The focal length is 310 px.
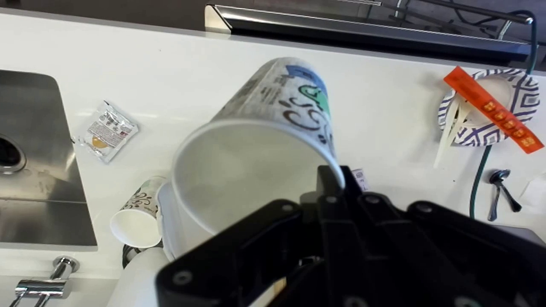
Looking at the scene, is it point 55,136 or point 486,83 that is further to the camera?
point 55,136

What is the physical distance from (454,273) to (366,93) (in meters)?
0.49

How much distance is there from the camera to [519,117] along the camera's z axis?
54.4cm

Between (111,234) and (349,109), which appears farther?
(111,234)

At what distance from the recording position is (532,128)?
0.58 m

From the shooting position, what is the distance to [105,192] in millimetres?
618

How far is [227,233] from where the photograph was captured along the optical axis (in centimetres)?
10.5

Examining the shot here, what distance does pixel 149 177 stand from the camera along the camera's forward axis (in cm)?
60.9

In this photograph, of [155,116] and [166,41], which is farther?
[155,116]

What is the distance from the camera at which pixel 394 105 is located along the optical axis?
0.55 m

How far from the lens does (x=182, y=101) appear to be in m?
0.53

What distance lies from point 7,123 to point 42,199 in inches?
8.81

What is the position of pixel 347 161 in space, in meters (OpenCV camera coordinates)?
(0.140, 0.013, 0.608)

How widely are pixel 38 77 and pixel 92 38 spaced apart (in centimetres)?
13.0

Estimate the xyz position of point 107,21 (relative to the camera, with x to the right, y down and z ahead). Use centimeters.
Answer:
(-25.6, -20.3, 47.9)

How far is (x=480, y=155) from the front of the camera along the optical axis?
612 mm

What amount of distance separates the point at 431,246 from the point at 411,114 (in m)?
0.52
